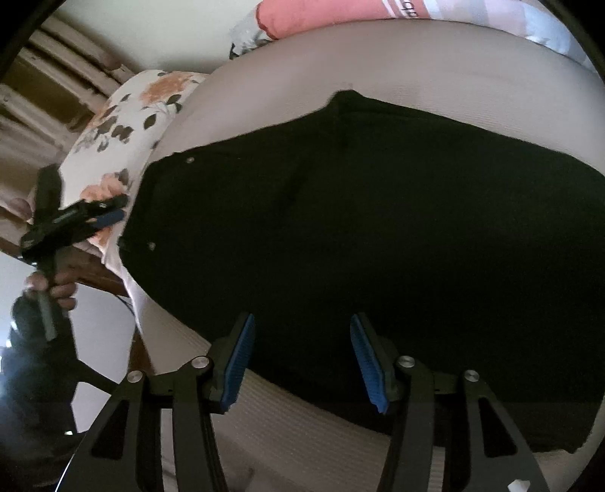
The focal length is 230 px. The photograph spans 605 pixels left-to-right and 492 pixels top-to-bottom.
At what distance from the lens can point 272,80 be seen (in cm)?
29.7

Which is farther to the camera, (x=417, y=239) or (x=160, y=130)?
(x=160, y=130)

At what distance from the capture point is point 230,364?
78mm

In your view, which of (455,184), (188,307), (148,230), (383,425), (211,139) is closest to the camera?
(383,425)

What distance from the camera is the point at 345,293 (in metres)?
0.14

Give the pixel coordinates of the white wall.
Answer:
(170, 30)

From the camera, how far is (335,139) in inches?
6.73

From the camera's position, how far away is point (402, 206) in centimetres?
13.6

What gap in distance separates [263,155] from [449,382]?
0.22 metres

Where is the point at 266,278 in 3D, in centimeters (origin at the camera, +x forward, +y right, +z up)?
(16.3, -2.5, -1.6)

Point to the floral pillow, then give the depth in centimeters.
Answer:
[125, 125], 44.1 centimeters

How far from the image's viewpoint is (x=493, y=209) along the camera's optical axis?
0.361 ft

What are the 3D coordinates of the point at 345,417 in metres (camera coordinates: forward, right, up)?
(0.112, 0.026, -0.094)

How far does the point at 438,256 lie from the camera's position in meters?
0.12

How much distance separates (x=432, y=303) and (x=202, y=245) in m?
0.19

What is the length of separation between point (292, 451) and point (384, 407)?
10.2cm

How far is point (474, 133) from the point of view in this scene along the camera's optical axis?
0.13 m

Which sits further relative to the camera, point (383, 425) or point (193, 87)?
point (193, 87)
